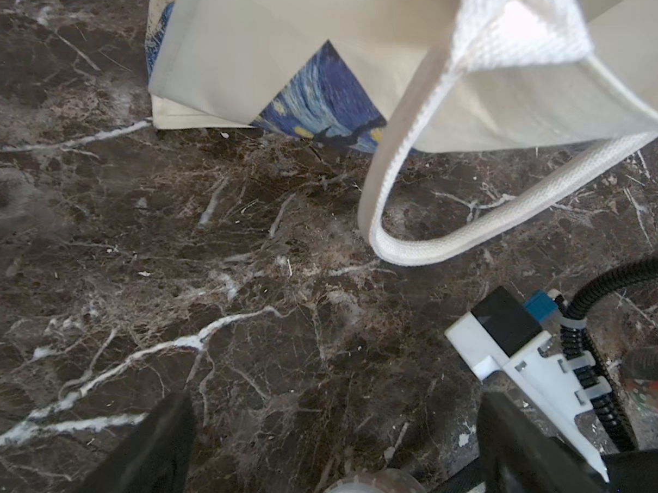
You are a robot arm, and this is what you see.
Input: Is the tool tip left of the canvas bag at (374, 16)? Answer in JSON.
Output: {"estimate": true}
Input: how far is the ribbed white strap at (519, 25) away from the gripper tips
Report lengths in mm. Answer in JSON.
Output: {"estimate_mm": 99}
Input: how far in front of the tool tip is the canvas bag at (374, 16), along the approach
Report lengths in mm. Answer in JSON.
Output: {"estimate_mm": 85}
